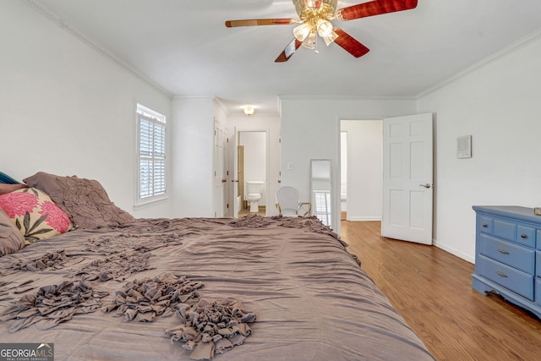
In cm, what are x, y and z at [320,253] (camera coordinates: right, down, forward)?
(25, 36, 129)

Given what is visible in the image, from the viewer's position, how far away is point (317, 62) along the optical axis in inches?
124

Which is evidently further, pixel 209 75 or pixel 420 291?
pixel 209 75

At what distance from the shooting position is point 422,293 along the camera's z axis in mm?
2482

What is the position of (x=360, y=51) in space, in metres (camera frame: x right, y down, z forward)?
(0.79, -1.13, 2.26)

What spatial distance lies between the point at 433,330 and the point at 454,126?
2939mm

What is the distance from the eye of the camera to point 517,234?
2.17m

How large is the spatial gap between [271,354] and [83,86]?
3025 mm

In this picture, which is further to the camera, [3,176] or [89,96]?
[89,96]

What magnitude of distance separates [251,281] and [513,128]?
11.0 ft

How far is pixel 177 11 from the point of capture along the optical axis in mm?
2154

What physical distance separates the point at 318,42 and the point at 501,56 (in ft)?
6.89

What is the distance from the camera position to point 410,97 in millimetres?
4570

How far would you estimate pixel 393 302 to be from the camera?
7.57 feet

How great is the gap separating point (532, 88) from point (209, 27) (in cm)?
321

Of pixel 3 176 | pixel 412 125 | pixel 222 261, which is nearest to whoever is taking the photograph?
pixel 222 261

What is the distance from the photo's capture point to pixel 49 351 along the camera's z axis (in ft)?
1.99

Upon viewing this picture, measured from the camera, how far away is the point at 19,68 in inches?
77.0

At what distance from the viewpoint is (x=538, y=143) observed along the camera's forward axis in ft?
8.23

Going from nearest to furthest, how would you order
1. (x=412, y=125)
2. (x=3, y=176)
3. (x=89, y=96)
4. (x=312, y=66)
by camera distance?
(x=3, y=176)
(x=89, y=96)
(x=312, y=66)
(x=412, y=125)

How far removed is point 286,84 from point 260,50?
3.96ft

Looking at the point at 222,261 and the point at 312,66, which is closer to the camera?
the point at 222,261

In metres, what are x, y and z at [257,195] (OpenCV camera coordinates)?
(-0.36, 0.42, 7.14)
